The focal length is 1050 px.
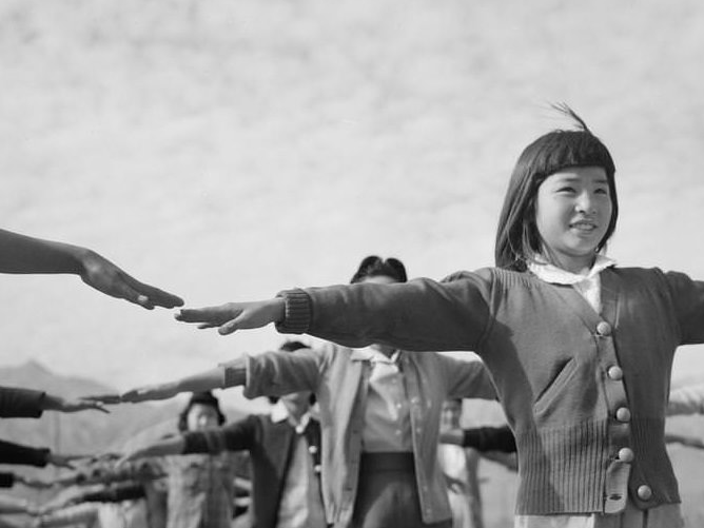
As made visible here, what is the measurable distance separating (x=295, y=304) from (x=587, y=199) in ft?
2.49

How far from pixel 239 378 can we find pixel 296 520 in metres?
1.15

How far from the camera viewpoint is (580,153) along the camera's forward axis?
2424 mm

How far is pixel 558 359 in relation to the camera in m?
2.27

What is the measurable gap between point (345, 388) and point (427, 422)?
313 mm

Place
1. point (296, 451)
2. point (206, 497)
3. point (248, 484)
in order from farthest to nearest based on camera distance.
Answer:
point (248, 484) → point (206, 497) → point (296, 451)

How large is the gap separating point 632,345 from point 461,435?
80.0 inches

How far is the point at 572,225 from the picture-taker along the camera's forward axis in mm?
2403

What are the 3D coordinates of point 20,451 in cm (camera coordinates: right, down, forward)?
(-126, 71, 401)

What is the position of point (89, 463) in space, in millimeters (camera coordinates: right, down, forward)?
(-1470, 1114, 5874)

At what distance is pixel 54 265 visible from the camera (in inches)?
87.5

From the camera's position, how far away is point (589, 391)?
7.35ft

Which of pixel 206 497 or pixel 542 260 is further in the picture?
pixel 206 497

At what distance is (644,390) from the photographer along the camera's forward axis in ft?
7.46

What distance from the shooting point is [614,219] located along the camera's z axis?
2.56 metres

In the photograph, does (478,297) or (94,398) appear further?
(94,398)

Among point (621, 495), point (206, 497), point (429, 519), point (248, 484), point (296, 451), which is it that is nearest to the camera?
point (621, 495)

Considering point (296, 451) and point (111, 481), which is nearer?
point (296, 451)

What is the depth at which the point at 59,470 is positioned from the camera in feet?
22.1

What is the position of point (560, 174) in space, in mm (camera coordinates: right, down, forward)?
(486, -209, 2433)

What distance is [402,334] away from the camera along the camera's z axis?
88.9 inches

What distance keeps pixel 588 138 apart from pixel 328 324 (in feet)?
2.66

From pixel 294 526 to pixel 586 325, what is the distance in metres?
2.62
